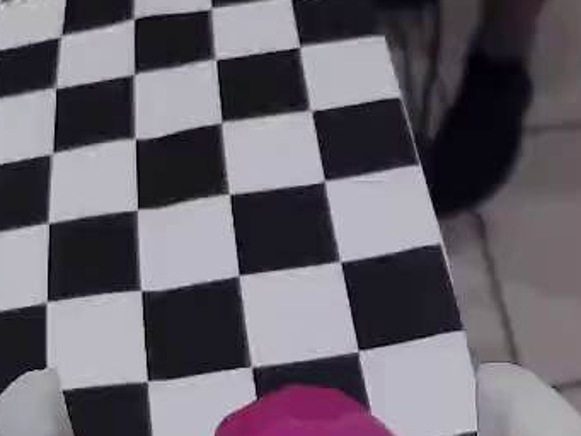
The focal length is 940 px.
How far does the camera sit from the surface at [212, 375] in inches? 6.8
Report the depth value at the surface at [217, 31]. Use inches. 9.0
which is deeper the surface at [268, 297] or the surface at [108, 116] surface at [108, 116]
